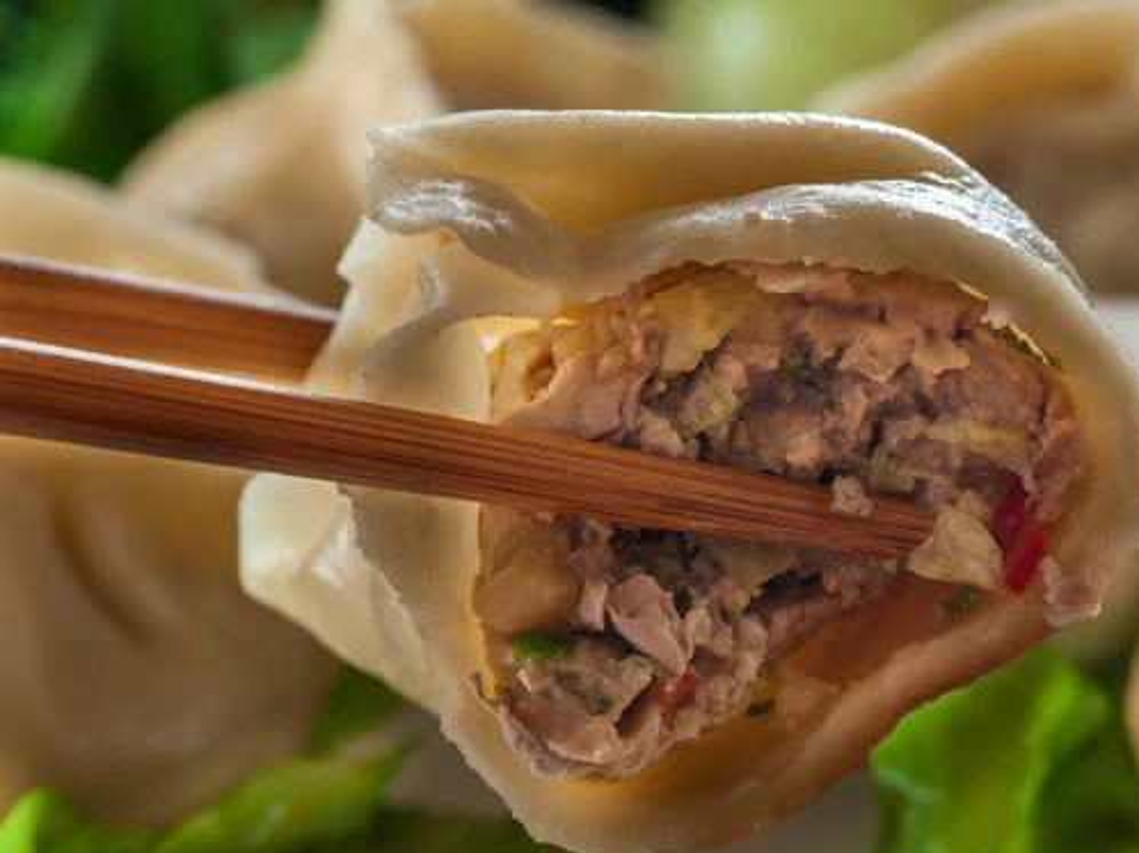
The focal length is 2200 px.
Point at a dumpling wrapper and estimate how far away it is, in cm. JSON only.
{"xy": [586, 250], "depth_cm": 10.5}
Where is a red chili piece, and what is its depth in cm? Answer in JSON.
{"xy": [1018, 538], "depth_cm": 10.7}
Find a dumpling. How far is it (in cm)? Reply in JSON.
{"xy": [737, 373], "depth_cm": 10.4}
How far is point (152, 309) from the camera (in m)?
0.12
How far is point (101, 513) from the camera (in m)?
0.14
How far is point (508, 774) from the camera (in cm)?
10.7
